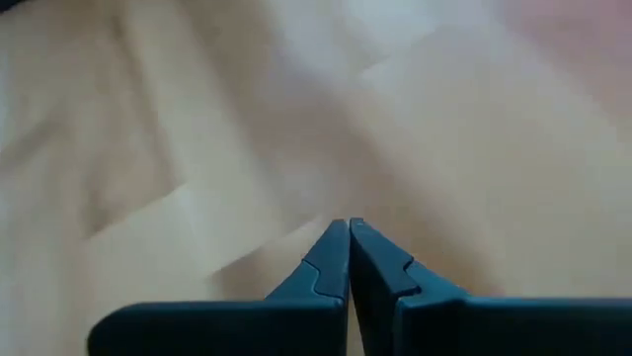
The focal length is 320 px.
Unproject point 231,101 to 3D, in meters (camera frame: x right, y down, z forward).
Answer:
(-0.040, -0.035, 0.143)

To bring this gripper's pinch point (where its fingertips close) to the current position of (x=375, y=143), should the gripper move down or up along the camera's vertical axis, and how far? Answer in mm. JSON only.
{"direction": "up", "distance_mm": 32}

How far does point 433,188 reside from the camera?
0.112 metres

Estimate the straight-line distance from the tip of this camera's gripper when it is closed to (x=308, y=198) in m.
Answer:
0.022

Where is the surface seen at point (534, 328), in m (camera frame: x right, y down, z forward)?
(0.023, 0.016, 0.035)

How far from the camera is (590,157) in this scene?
0.345 ft

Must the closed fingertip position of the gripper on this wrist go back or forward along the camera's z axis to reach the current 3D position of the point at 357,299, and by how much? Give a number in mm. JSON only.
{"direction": "back", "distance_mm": 22}

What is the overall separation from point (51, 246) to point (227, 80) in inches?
4.08

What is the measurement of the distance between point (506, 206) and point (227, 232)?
9.8 cm

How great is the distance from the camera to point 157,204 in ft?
0.431

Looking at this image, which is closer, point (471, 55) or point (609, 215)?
point (609, 215)

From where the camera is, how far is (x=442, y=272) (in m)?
0.102

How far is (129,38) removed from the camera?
172 millimetres

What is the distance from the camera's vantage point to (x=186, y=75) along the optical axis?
0.154m

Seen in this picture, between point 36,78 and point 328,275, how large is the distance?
8.19 inches

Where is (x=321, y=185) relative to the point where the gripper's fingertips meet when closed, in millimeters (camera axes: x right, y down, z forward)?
(-11, -16, 11)

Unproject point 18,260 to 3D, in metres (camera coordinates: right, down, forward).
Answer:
(-0.129, 0.035, 0.135)

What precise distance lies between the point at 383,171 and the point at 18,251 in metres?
0.159

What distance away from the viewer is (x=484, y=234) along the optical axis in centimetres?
10.3

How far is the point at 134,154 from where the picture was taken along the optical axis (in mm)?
143

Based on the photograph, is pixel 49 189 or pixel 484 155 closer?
pixel 484 155

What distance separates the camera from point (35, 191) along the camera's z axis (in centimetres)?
14.7

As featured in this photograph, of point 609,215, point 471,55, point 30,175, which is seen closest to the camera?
point 609,215

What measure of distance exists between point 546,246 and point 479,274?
2.2 centimetres

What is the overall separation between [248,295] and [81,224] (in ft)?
0.274

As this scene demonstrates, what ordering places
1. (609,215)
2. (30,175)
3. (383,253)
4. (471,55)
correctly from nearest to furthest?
(383,253) < (609,215) < (471,55) < (30,175)

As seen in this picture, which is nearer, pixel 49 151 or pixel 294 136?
pixel 294 136
